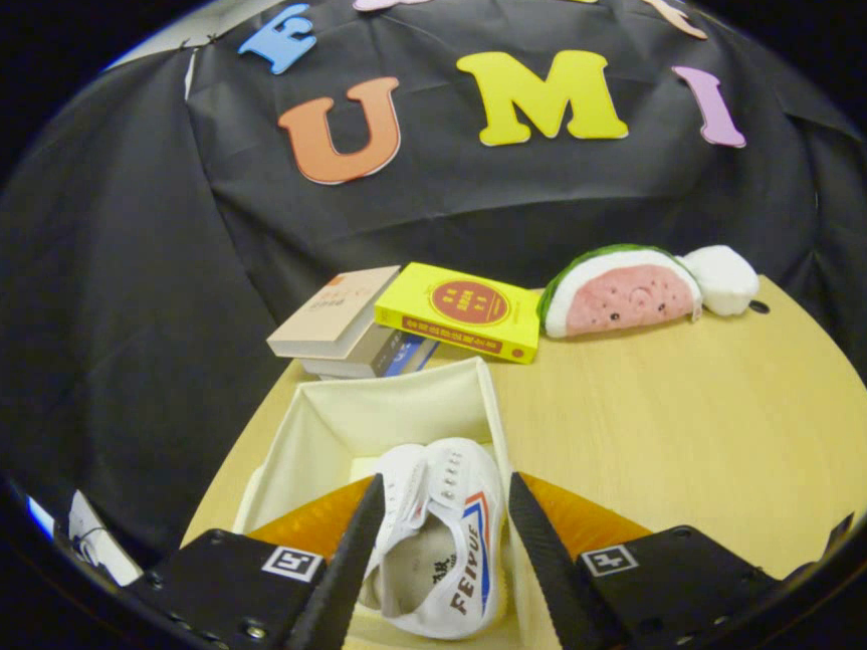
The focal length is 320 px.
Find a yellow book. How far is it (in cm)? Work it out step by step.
Location: (459, 310)
Endpoints: (387, 289), (538, 330)
Span in the image = √((538 - 387)² + (330 - 289)²) = 156 px
Real span ≈ 25.2 cm
Depth = focal length · real span / span in the image = 320 · 25.2 / 156 = 51.7 cm
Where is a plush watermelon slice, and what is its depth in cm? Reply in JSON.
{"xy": [625, 292], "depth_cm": 44.6}
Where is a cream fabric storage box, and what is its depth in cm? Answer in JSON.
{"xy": [364, 423], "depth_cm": 31.8}
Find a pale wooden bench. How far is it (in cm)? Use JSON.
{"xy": [705, 423], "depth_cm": 29.7}
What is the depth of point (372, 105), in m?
0.556
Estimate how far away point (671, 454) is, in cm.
28.2
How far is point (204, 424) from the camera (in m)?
0.641
